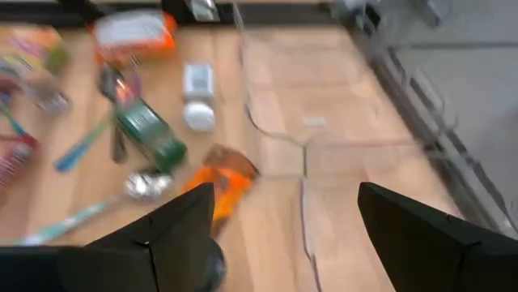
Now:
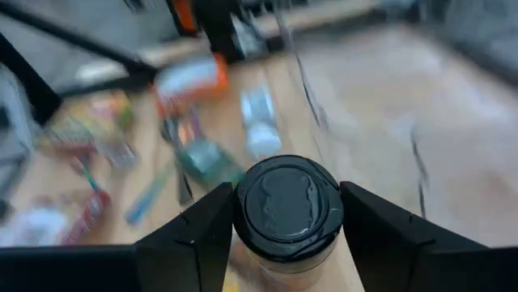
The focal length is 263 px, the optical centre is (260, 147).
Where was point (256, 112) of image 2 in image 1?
[197, 86]
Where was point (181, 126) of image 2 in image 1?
[120, 81]
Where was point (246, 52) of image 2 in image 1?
[197, 13]
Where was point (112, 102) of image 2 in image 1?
[39, 37]
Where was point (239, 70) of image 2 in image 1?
[187, 36]
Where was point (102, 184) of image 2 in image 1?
[28, 127]
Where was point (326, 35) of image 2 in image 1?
[276, 19]
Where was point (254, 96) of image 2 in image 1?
[198, 65]
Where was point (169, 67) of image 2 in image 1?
[113, 14]
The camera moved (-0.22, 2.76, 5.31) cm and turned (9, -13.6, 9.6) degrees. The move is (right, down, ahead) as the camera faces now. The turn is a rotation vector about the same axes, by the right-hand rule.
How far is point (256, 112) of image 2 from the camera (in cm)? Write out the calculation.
In image 1: (197, 86)
Lens distortion: small
Corrected for the turn = (197, 86) rotated by (-9, 13.6, -9.6) degrees = (256, 135)
Disparity in y = 135 - 112 = 23 px
Pixels from centre = 135 - 147 = -12 px
Depth = (focal length * move down - pixels from centre * move ahead) / disparity = (263 * 2.76 - (-12) * 5.31) / 23 = (725.88 - (-63.72)) / 23 = 789.6 / 23 = 34.3 cm
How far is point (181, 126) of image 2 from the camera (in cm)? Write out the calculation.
In image 1: (120, 81)
Lens distortion: small
Corrected for the turn = (120, 81) rotated by (-9, 13.6, -9.6) degrees = (189, 144)
Disparity in y = 144 - 126 = 18 px
Pixels from centre = 144 - 147 = -3 px
Depth = (focal length * move down - pixels from centre * move ahead) / disparity = (263 * 2.76 - (-3) * 5.31) / 18 = (725.88 - (-15.93)) / 18 = 741.81 / 18 = 41.2 cm
